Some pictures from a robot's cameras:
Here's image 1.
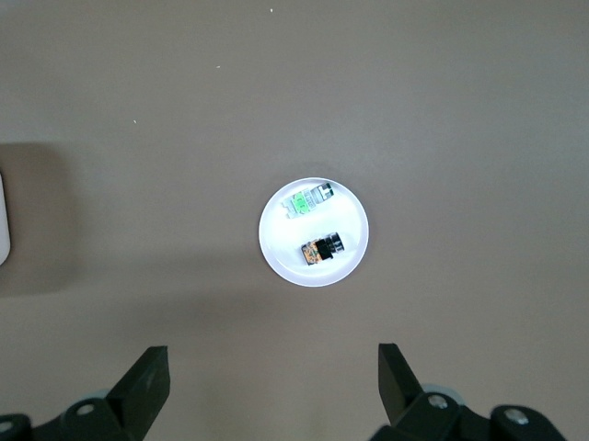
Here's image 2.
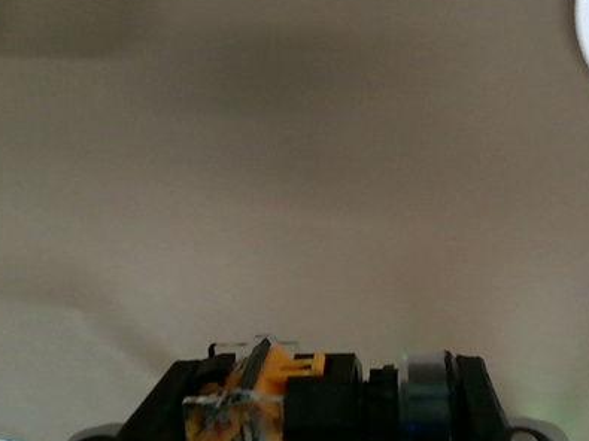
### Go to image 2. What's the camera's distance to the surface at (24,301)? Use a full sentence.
Along the camera's viewing axis, the surface at (24,301) is 72.1cm out.

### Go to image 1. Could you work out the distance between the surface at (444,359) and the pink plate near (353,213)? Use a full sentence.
The direct distance between the surface at (444,359) and the pink plate near (353,213) works out to 31.4cm.

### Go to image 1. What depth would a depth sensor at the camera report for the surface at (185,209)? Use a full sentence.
The surface at (185,209) lies at roughly 60.7cm from the camera.

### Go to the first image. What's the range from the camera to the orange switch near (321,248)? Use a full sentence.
The orange switch near (321,248) has a depth from the camera of 59.1cm.

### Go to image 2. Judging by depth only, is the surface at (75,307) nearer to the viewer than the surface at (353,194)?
no

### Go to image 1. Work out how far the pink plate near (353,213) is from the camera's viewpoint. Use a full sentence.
The pink plate near (353,213) has a depth from the camera of 61.2cm.

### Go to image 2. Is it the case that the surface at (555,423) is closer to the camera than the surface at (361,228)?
no

